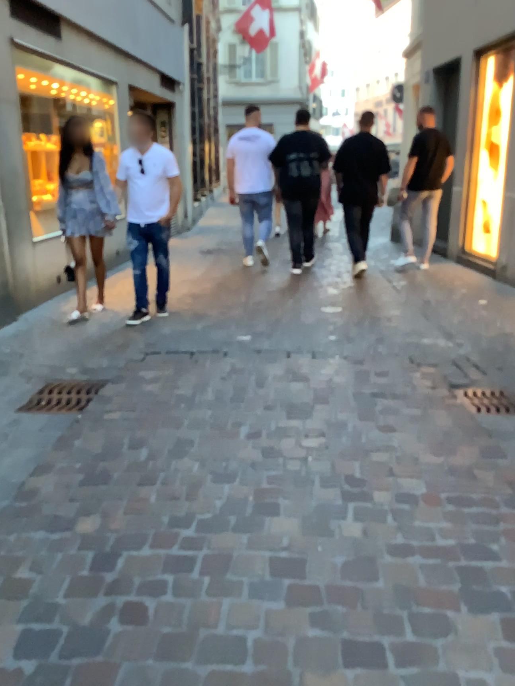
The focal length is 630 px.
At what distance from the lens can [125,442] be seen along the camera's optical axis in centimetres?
291

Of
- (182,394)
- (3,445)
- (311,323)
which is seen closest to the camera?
(3,445)

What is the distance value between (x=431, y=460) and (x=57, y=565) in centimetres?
156

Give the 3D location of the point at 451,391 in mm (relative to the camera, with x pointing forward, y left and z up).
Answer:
(3543, -1090, -275)

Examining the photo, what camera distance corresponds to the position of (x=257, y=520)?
2.23m

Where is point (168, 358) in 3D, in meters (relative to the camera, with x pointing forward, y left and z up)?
(4.12, 0.59, -0.11)

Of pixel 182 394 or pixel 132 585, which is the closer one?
pixel 132 585

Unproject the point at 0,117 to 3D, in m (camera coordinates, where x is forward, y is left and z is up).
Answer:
(4.70, 1.96, 1.72)

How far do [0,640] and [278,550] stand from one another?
0.85 m

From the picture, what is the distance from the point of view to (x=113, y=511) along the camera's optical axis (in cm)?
232

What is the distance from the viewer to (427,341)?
14.9 ft

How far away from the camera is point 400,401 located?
11.2 feet

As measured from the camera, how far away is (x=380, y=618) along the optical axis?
68.9 inches

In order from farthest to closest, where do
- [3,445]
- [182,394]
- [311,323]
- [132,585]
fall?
[311,323] → [182,394] → [3,445] → [132,585]

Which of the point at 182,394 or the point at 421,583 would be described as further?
the point at 182,394

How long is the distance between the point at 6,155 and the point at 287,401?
3076mm

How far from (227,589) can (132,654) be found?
343mm

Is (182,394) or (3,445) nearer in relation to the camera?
(3,445)

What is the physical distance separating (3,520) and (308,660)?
1289 millimetres

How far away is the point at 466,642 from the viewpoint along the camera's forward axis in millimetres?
1668

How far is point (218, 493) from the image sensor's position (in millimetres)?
2419

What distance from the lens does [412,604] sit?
1.81 meters

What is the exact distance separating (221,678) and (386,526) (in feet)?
2.80
